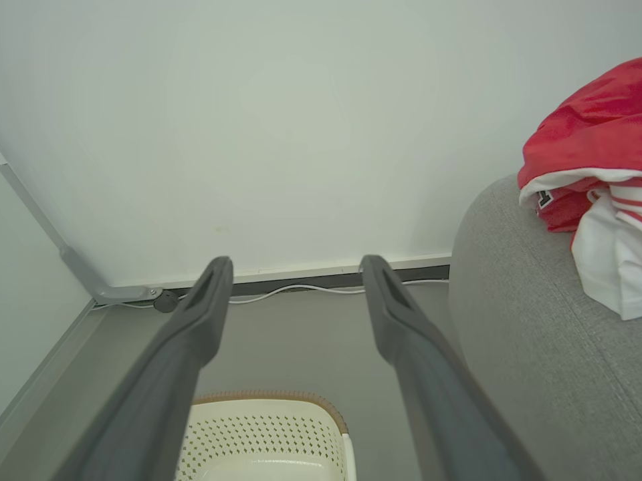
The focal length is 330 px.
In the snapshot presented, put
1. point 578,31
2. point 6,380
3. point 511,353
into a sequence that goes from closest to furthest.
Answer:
point 511,353 < point 578,31 < point 6,380

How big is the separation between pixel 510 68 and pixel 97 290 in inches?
36.98

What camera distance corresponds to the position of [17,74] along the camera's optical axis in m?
0.505

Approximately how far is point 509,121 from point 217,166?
0.489 meters

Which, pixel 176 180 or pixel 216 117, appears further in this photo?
pixel 176 180

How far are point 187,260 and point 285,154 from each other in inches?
13.90

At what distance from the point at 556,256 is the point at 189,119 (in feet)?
1.790

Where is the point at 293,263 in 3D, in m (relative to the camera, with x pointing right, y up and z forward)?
(-0.062, -0.051, 0.727)

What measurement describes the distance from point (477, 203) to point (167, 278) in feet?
2.218

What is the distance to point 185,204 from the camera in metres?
0.651

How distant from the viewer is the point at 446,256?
26.78 inches

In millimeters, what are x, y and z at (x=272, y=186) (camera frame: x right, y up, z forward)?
(-93, 103, 623)

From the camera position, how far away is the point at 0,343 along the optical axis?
0.543m

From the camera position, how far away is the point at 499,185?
0.425 meters

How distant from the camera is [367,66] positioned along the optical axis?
499 mm

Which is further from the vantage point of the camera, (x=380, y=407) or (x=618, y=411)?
(x=380, y=407)

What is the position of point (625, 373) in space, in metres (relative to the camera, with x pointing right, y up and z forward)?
(0.188, -0.082, 0.216)

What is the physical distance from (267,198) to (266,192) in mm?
15

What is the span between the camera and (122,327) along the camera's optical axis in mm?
763

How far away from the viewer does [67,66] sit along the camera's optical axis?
1.643 feet

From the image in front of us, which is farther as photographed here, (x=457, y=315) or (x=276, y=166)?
(x=276, y=166)

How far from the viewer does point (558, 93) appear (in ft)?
1.667

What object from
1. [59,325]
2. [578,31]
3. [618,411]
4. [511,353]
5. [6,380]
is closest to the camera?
[618,411]
